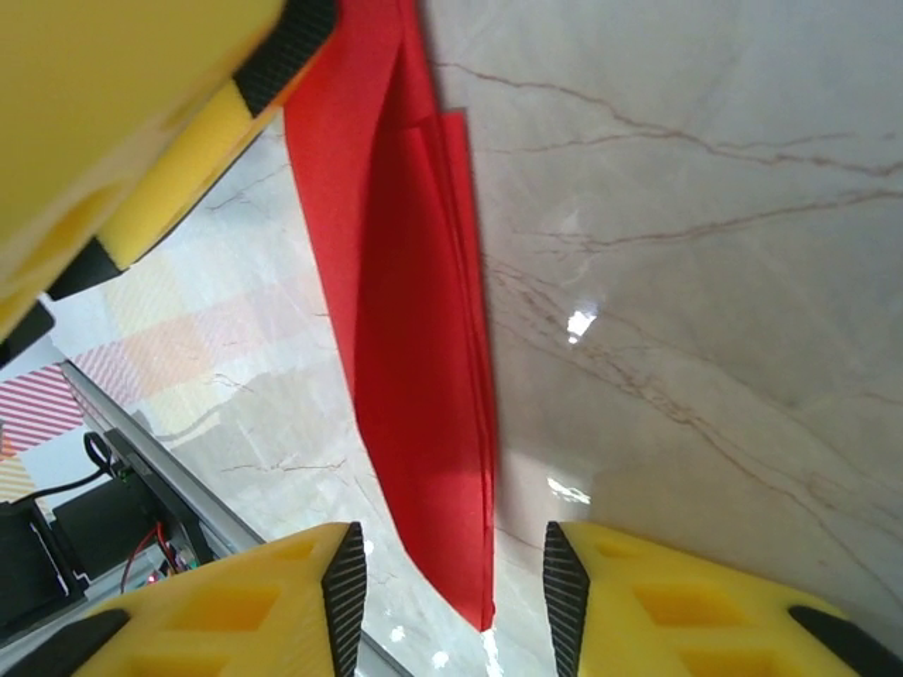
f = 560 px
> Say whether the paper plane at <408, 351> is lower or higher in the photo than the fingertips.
The paper plane at <408, 351> is higher in the photo.
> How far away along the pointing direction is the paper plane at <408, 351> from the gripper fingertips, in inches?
The paper plane at <408, 351> is 0.9 in ahead.
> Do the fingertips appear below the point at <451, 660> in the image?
No.
